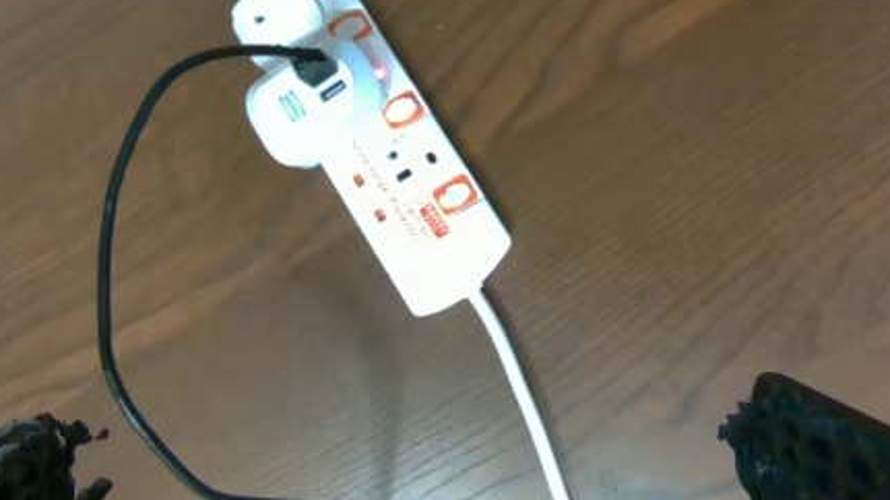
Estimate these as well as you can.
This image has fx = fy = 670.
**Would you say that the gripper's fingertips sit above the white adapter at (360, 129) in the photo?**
No.

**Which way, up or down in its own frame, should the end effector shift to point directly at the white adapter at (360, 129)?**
It's down in the gripper's frame.

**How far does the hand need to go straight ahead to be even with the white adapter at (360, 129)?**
Close to 263 mm.

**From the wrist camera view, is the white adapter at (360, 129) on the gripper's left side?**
Yes

